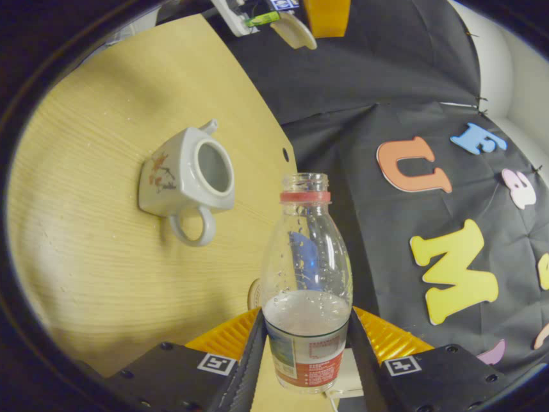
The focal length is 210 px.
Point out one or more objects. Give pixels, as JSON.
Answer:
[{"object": "teapot", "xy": [181, 177]}, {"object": "water bottle", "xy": [307, 267]}]

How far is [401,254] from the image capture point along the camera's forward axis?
1.970 feet

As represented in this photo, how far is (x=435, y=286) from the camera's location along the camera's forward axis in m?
0.491

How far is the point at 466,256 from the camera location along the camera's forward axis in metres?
0.479

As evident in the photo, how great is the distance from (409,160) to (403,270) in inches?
18.04

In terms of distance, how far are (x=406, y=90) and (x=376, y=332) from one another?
110.4cm

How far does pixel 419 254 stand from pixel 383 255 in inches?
5.24

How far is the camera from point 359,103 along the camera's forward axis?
2.484 ft

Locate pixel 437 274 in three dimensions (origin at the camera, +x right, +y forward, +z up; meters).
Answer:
(0.532, 0.508, -0.240)

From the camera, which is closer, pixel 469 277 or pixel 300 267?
pixel 300 267

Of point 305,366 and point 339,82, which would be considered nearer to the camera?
point 305,366

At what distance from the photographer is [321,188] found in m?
0.110

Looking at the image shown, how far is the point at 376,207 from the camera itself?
2.227ft

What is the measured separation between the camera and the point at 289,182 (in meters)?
0.113

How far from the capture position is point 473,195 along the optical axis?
1.827ft

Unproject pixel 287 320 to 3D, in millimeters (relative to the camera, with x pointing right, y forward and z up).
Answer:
(5, 96, -68)

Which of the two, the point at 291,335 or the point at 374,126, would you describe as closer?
the point at 291,335

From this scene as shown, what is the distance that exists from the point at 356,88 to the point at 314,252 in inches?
38.48
